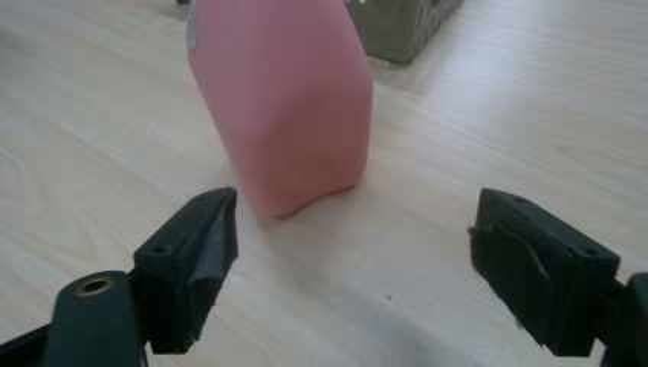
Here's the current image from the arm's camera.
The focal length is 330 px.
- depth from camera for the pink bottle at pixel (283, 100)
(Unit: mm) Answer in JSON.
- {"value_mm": 120}
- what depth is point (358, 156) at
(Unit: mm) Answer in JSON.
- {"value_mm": 165}
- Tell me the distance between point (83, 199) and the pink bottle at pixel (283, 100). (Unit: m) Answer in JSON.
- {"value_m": 0.148}
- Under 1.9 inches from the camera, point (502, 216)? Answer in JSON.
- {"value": false}
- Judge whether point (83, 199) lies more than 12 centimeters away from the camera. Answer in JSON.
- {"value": true}
